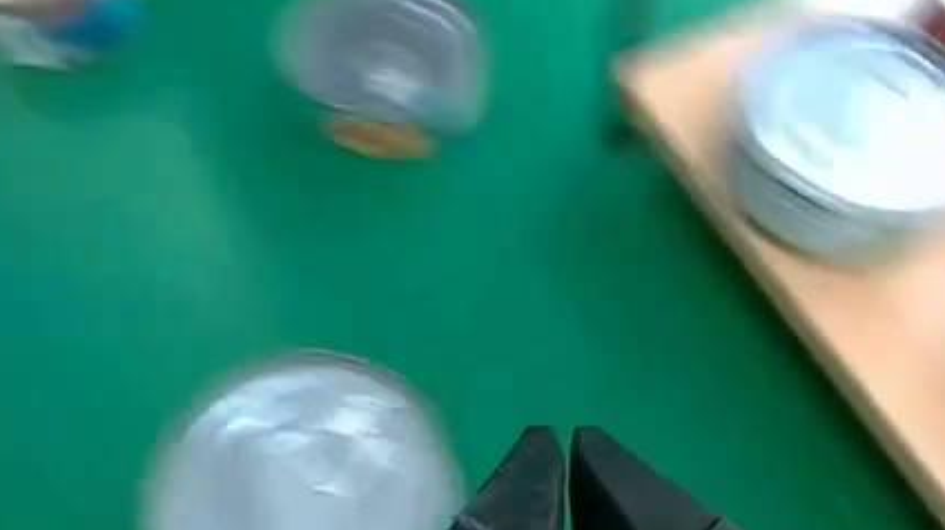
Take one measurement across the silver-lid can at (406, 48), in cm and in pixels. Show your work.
Physical size ≈ 7.9 cm
Opposite edges: (319, 101), (466, 13)
Size in pixels = sqrt((466 - 319)^2 + (101 - 13)^2) = 171 px
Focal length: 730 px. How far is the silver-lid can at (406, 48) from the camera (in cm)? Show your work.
Distance = focal length * physical size / size in pixels = 730 * 7.9 / 171 = 33.7 cm
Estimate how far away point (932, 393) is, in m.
0.234
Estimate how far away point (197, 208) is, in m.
0.325
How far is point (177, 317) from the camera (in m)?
0.302
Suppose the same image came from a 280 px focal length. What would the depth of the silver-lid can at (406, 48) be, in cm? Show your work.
Distance = focal length * physical size / size in pixels = 280 * 7.9 / 171 = 12.9 cm
